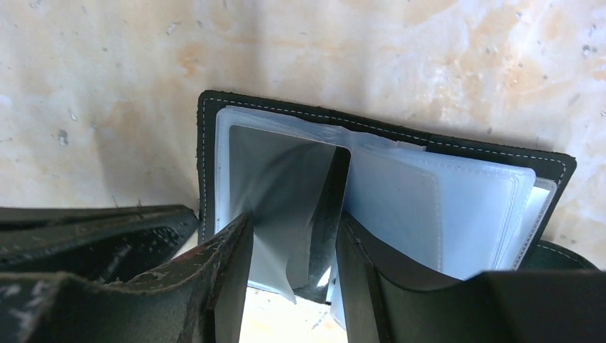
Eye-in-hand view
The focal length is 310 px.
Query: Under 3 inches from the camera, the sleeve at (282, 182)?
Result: No
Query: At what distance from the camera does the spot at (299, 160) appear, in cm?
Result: Estimated at 13.7 centimetres.
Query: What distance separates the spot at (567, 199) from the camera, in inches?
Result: 5.4 inches.
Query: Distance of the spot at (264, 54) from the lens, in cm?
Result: About 13.2 centimetres.
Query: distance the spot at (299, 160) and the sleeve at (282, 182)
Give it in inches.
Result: I'd say 0.5 inches.
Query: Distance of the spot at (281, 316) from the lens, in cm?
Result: Approximately 18.4 centimetres.
